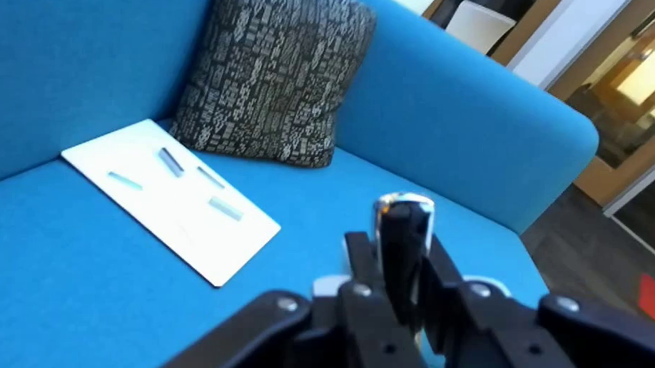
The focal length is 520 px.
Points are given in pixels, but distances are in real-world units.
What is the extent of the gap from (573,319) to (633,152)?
5359 millimetres

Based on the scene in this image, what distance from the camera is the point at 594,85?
15.927 ft

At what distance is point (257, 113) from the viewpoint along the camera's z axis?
1.063m

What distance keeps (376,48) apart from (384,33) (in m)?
0.041

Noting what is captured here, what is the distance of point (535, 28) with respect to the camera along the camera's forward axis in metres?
4.566

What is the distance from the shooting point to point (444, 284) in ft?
0.436

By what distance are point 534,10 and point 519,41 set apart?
264 millimetres

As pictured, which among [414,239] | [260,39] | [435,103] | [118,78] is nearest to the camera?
[414,239]

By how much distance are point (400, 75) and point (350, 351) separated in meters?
1.251

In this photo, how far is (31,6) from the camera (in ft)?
1.900

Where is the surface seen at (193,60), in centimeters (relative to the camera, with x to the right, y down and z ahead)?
(-26.1, -23.8, 101.1)

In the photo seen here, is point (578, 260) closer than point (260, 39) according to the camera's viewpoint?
No

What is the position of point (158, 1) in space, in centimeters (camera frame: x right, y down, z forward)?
(-25.7, -27.6, 79.4)

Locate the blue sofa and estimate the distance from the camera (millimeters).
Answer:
(18,272), 565 millimeters

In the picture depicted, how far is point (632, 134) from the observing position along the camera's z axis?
4.797m

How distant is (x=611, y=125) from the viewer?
4881 millimetres

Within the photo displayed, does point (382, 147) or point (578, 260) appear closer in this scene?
point (382, 147)

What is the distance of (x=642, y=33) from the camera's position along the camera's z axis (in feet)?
15.123
